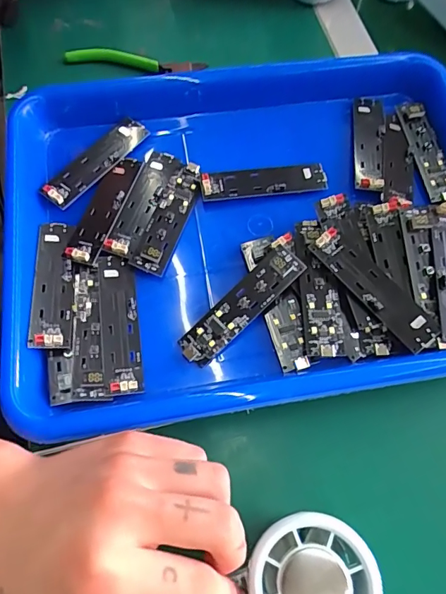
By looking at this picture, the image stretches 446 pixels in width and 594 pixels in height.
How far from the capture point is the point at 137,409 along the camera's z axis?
24.0 cm

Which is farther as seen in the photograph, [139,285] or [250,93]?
[250,93]

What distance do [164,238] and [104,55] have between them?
0.687 feet

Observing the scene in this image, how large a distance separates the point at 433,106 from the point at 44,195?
301mm

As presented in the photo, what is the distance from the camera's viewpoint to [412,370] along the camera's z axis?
253 millimetres

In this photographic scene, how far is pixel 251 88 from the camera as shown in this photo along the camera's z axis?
347mm

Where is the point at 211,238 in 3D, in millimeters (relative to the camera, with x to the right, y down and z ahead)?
(-8, -41, 310)

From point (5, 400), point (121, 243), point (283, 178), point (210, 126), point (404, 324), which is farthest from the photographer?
point (210, 126)

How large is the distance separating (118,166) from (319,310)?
7.07 inches

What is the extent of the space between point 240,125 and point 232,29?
0.459 feet

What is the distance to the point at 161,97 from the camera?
335 mm

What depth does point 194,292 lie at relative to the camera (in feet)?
0.96

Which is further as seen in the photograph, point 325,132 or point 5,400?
point 325,132

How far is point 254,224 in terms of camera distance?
31.7cm

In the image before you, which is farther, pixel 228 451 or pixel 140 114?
pixel 140 114

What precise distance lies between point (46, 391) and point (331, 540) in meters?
0.17

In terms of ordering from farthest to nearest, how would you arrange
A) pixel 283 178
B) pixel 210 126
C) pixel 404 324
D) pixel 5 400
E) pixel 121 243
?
pixel 210 126
pixel 283 178
pixel 121 243
pixel 404 324
pixel 5 400

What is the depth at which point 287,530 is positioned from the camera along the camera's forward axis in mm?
208

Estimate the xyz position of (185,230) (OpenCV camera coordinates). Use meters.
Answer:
(-0.026, -0.047, 0.310)

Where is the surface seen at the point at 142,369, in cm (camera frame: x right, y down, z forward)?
(-4.8, 4.3, 26.7)

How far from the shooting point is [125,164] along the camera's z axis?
0.33 m

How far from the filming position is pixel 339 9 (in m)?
0.46

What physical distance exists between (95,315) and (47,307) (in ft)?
0.10
